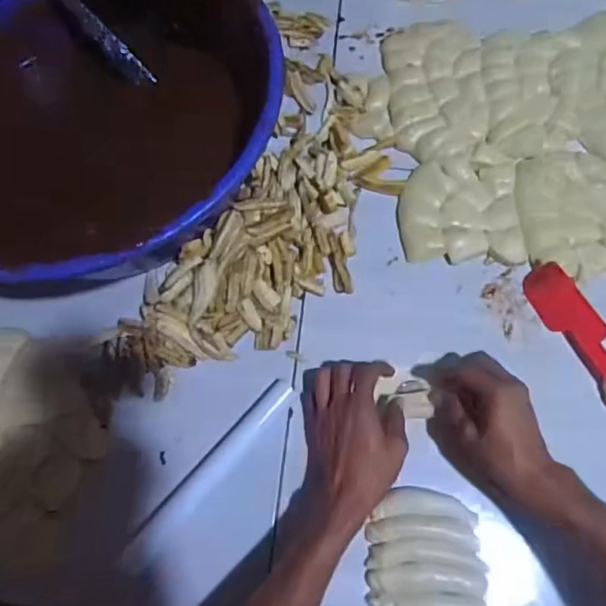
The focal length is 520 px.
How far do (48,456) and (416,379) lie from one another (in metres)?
0.382

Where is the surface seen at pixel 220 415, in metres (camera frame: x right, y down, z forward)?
(-0.083, 0.114, 0.544)

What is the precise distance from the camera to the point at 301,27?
0.695 m

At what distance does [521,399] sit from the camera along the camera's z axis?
1.499 feet

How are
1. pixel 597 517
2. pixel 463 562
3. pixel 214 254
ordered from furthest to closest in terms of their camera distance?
pixel 214 254, pixel 463 562, pixel 597 517

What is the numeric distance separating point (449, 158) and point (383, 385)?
284mm

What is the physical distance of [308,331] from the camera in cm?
56.7

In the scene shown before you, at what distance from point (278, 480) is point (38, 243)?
1.277ft

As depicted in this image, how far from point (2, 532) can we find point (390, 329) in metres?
0.427

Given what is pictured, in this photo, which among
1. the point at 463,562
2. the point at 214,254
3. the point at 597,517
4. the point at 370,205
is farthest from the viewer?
the point at 370,205

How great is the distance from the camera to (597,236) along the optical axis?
55.6 cm

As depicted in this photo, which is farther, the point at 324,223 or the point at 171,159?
the point at 171,159

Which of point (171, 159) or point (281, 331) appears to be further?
point (171, 159)

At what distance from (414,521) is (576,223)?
365 millimetres

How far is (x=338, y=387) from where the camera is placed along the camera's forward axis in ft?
1.614

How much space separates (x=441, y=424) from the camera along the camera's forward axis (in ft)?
1.655

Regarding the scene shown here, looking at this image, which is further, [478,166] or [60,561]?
[478,166]

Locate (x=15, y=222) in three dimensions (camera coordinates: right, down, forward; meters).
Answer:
(-0.329, -0.094, 0.602)

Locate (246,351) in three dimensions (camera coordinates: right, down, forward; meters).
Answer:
(-0.059, 0.051, 0.558)

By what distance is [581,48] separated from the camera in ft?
2.068

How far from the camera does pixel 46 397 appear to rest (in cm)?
55.6

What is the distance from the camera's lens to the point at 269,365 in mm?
554

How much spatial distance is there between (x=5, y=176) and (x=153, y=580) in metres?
0.458
